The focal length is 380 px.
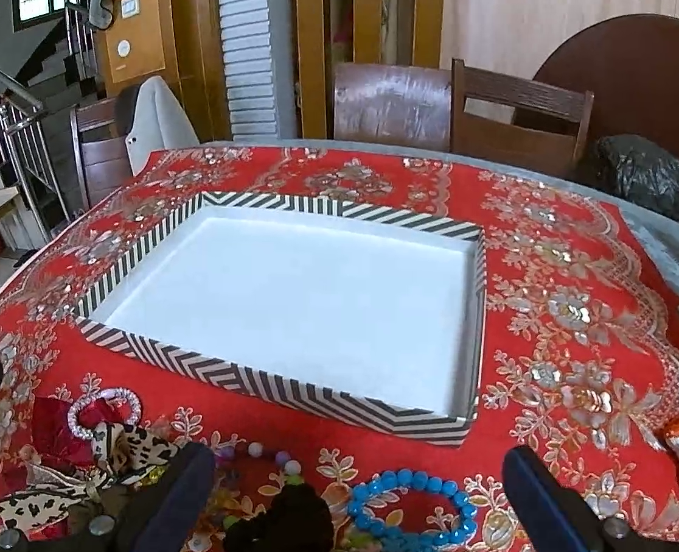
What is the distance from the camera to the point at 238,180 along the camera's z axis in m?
0.557

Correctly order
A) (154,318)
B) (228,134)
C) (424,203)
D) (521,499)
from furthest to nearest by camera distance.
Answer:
(228,134) > (424,203) > (154,318) > (521,499)

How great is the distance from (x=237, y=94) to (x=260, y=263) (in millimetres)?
1059

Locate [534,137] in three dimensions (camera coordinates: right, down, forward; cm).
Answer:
(50.2, -39.0, 84.7)

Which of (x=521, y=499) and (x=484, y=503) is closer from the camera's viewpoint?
(x=521, y=499)

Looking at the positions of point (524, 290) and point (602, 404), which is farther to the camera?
point (524, 290)

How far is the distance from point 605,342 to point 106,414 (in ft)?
1.356

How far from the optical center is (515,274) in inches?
13.80

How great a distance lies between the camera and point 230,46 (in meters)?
1.054

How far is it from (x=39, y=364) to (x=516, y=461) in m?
0.393

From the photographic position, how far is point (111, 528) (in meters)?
0.058

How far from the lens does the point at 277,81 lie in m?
1.137

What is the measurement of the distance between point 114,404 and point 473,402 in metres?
0.258

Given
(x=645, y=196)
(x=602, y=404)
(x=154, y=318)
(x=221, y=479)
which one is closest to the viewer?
(x=221, y=479)

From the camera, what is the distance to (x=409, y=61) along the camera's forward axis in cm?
96.5

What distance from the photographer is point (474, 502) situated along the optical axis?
0.581 ft

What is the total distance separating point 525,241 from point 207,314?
355 mm

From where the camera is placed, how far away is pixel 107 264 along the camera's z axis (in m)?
0.394

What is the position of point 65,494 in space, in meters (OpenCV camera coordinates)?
(-0.171, 0.121, 0.151)

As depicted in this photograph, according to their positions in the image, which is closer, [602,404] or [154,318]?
[602,404]

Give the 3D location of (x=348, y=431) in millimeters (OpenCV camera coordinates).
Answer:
(5, 97, 220)

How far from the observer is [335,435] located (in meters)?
0.219

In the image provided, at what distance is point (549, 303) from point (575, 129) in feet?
2.629
